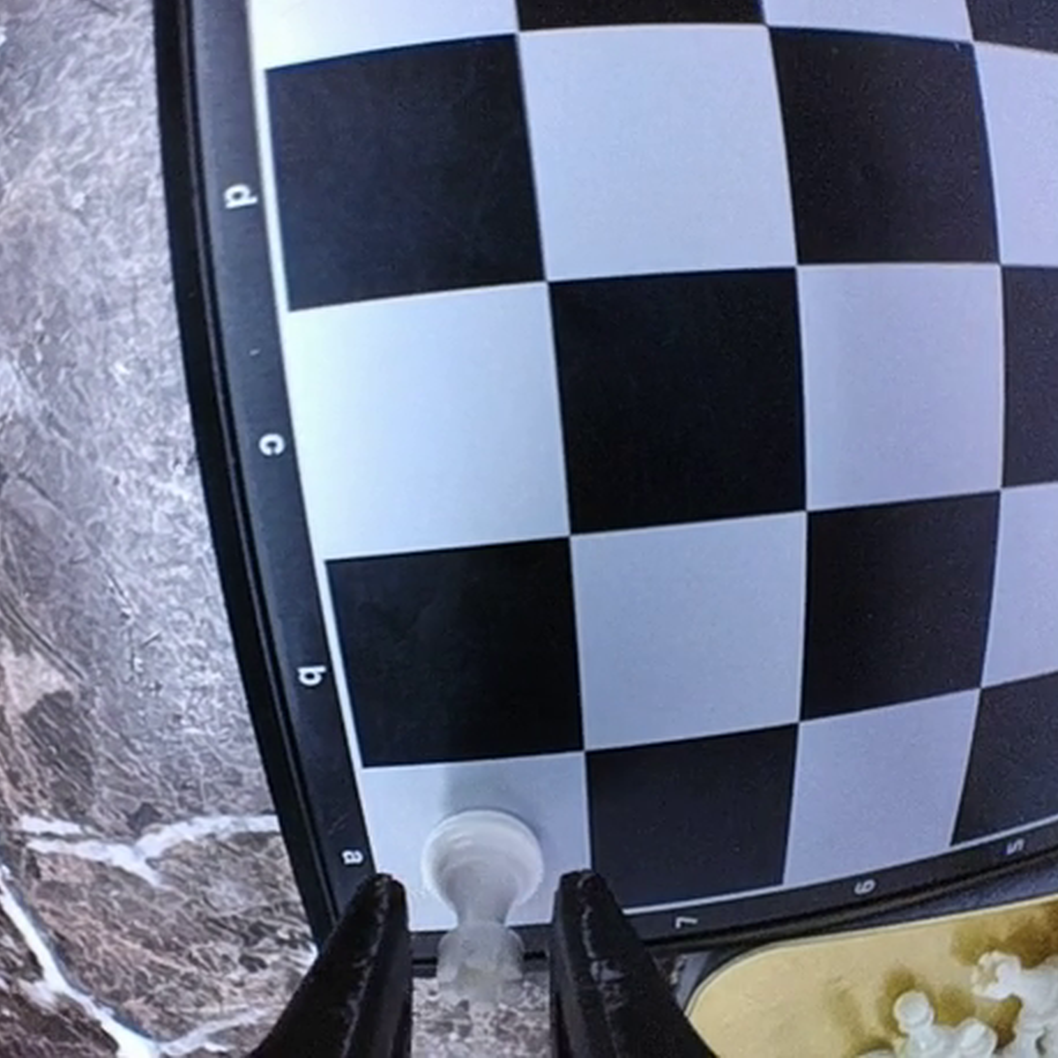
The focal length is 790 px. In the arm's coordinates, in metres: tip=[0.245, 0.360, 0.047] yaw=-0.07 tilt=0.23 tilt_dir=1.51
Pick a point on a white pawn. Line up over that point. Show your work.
White pawn: pixel (481, 860)
Going straight down, the gripper lands at: (480, 907)
Error right in the image: about 0.000 m
Error up in the image: about 0.000 m
Image right, in the arm's axes = (cos(yaw), sin(yaw)) = (cos(-0.07), sin(-0.07)) = (0.998, -0.070)
Image up, in the arm's axes = (-sin(yaw), cos(yaw)) = (0.070, 0.998)
Move = error right * image right + error up * image up = 0.000 * (0.998, -0.070) + 0.000 * (0.070, 0.998) = (0.000, 0.000) m
Target = tip + move = (0.245, 0.360) + (0.000, 0.000) = (0.245, 0.360) m
Distance to move = sqrt(0.000^2 + 0.000^2) = 0.000 m
Lined up before moving (within 0.02 m)? 0.000 < 0.02, so yes
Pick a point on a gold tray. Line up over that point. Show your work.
Gold tray: pixel (809, 999)
Going straight down, the gripper lands at: (480, 907)
Error right in the image: about 0.070 m
Error up in the image: about -0.062 m
Image right, in the arm's axes = (cos(yaw), sin(yaw)) = (cos(-0.07), sin(-0.07)) = (0.998, -0.070)
Image up, in the arm's axes = (-sin(yaw), cos(yaw)) = (0.070, 0.998)
Move = error right * image right + error up * image up = 0.070 * (0.998, -0.070) + (-0.062) * (0.070, 0.998) = (0.066, -0.067) m
Target = tip + move = (0.245, 0.360) + (0.066, -0.067) = (0.311, 0.293) m
Distance to move = sqrt(0.066^2 + (-0.067)^2) = 0.094 m
Lined up before moving (within 0.02 m)? 0.094 >= 0.02, so no
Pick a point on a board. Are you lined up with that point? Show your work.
Board: pixel (712, 343)
Going straight down, the gripper lands at: (480, 907)
Error right in the image: about 0.028 m
Error up in the image: about 0.070 m
Image right, in the arm's axes = (cos(yaw), sin(yaw)) = (cos(-0.07), sin(-0.07)) = (0.998, -0.070)
Image up, in the arm's axes = (-sin(yaw), cos(yaw)) = (0.070, 0.998)
Move = error right * image right + error up * image up = 0.028 * (0.998, -0.070) + 0.070 * (0.070, 0.998) = (0.033, 0.068) m
Target = tip + move = (0.245, 0.360) + (0.033, 0.068) = (0.278, 0.428) m
Distance to move = sqrt(0.033^2 + 0.068^2) = 0.076 m
Lined up (within 0.02 m)? 0.076 >= 0.02, so no
